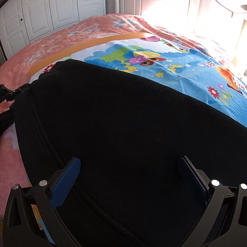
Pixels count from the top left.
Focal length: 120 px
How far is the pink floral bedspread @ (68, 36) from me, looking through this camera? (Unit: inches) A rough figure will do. Approximately 24 inches
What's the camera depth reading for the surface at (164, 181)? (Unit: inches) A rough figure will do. Approximately 4 inches
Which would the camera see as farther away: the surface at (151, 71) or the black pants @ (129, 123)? The surface at (151, 71)
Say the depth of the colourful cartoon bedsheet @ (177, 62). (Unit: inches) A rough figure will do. Approximately 11 inches
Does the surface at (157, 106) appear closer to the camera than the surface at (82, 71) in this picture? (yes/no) Yes
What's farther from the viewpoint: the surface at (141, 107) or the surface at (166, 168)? The surface at (141, 107)
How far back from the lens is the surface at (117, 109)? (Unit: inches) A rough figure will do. Approximately 6 inches
